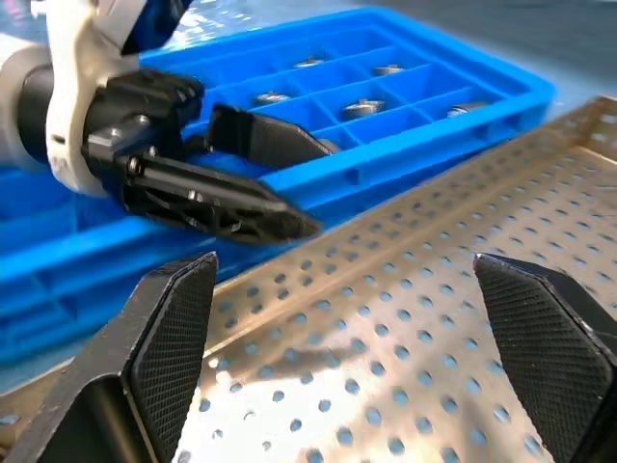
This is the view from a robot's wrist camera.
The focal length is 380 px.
[request] Range to the spot at column 548, row 425? Reply in plain English.
[reply] The z-distance from the camera to the spot at column 548, row 425 is 72 millimetres.
[request] How far off is the spot at column 483, row 125 from whoever took this picture? Reply in plain English.
[reply] The spot at column 483, row 125 is at a depth of 211 millimetres.
[request] The spot at column 270, row 388 vs the spot at column 381, row 275: is the first one farther from the camera?
[reply] no
[request] Distance of the spot at column 602, row 299 from the lens? Reply in plain English.
[reply] The image puts the spot at column 602, row 299 at a depth of 182 millimetres.
[request] Say the depth of the spot at column 201, row 231. Reply in plain English.
[reply] The spot at column 201, row 231 lies at roughly 142 millimetres from the camera.
[request] Estimate how far the spot at column 381, row 275 lies from the spot at column 201, row 231 in the physical scene. Reply in plain English.
[reply] distance from the spot at column 201, row 231 to the spot at column 381, row 275 is roughly 99 millimetres
[request] What distance is the spot at column 277, row 147 from the camera at? Reply in plain English.
[reply] The image puts the spot at column 277, row 147 at a depth of 203 millimetres.
